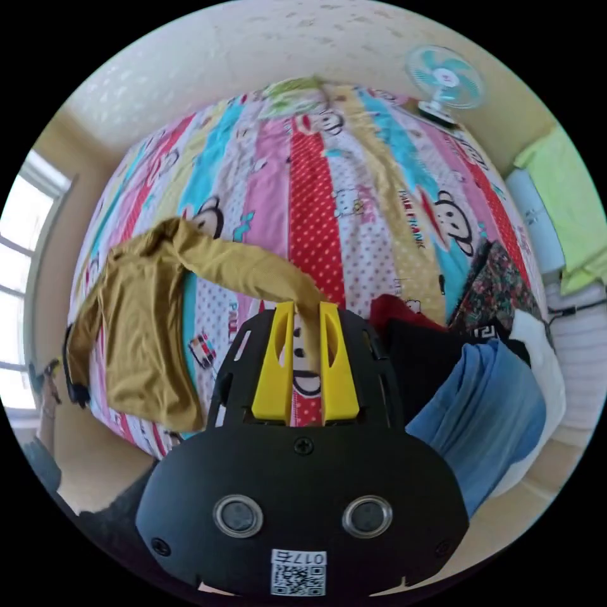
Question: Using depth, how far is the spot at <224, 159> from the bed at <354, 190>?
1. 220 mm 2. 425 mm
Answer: 2. 425 mm

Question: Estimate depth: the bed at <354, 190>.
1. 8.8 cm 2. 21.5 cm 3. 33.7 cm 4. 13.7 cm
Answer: 3. 33.7 cm

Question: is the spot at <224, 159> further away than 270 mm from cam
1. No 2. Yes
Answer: 2. Yes

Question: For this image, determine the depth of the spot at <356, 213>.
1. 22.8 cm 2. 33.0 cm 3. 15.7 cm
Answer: 2. 33.0 cm

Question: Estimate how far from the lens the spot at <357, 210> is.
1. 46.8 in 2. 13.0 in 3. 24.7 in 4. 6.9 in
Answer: 2. 13.0 in

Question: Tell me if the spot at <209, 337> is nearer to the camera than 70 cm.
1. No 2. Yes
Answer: 2. Yes

